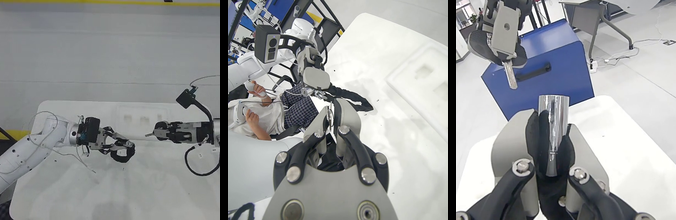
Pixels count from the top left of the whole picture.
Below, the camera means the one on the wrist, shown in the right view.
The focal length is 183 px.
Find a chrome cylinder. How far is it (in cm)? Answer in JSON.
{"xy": [554, 131], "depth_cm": 12.0}
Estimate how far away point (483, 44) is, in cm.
17.5
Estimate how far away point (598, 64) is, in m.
2.389
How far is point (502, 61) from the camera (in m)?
0.173
